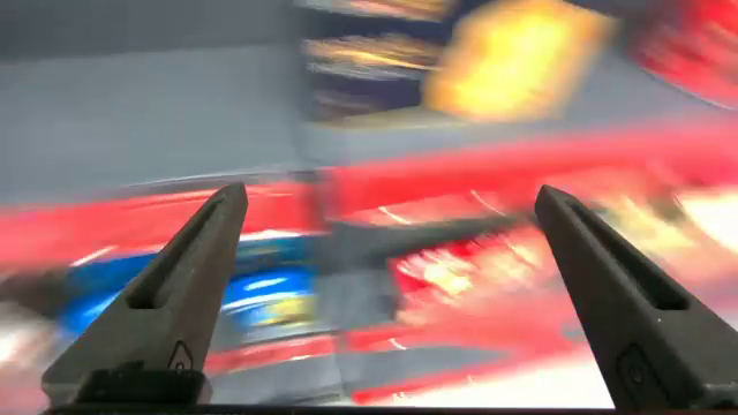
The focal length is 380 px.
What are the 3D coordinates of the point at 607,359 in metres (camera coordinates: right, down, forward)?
(0.056, 0.035, 0.088)

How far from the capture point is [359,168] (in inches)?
8.88

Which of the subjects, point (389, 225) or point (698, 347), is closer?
point (698, 347)

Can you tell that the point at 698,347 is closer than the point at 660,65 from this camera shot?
Yes

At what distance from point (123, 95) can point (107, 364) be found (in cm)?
24.2

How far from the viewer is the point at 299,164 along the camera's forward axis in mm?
223

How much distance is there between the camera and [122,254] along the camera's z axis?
23.0cm

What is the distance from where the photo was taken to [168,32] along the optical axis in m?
0.276

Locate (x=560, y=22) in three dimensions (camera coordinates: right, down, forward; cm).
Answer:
(10.6, -10.3, 20.7)

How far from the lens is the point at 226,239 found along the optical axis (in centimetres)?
10.5

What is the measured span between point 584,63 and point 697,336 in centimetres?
27.1

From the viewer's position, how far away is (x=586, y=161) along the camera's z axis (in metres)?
0.249

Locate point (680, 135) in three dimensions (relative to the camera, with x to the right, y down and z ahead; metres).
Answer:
(0.212, -0.050, 0.256)

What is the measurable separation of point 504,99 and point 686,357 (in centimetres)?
20.4

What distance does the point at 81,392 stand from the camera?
59 mm

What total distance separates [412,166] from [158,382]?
0.616ft

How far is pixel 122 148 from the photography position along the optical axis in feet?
0.751

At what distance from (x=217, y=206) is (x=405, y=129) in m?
0.157

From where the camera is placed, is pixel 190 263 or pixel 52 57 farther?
pixel 52 57

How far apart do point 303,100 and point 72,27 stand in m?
0.189

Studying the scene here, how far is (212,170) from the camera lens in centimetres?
22.0
